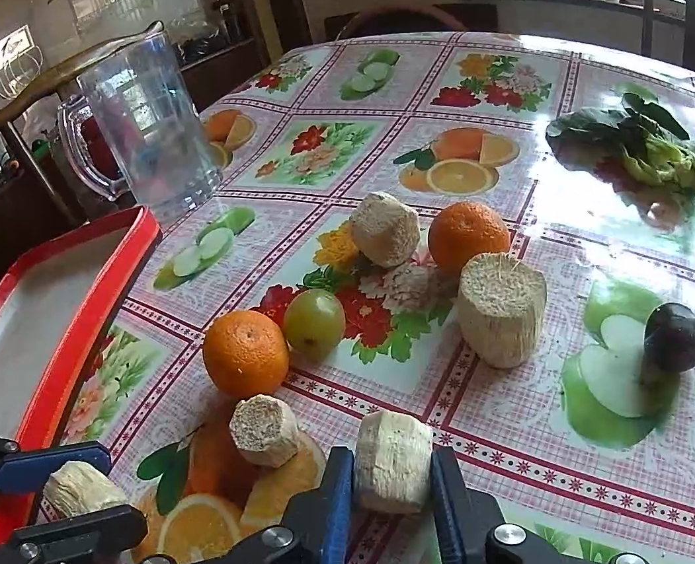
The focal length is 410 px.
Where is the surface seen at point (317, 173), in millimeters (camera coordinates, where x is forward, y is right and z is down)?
(300, -23, -82)

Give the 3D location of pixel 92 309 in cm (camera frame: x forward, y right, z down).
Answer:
(20.9, -15.3, 0.9)

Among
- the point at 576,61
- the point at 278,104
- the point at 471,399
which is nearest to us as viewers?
the point at 471,399

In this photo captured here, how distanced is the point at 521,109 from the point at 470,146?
0.068 m

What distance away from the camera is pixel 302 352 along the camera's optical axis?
0.162 meters

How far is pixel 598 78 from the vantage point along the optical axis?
0.925 feet

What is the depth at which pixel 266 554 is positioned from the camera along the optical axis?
0.066m

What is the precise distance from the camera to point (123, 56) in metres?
0.233

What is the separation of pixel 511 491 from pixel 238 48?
5.336ft

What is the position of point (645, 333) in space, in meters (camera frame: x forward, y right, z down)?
(0.127, 0.115, 0.015)

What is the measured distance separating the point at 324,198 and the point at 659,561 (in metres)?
0.263

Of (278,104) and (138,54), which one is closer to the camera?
(138,54)

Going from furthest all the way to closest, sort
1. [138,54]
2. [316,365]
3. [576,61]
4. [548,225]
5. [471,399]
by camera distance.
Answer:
[576,61]
[138,54]
[548,225]
[316,365]
[471,399]

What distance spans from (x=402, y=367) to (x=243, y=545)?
99 mm

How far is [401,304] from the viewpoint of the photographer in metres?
0.180

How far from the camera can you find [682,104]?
24.1cm

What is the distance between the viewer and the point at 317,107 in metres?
0.374

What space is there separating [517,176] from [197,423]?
0.742ft

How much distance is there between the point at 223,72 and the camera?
1313mm

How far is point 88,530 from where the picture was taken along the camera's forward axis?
9.8 cm

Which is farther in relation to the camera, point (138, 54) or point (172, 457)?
point (138, 54)

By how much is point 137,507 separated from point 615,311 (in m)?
0.220
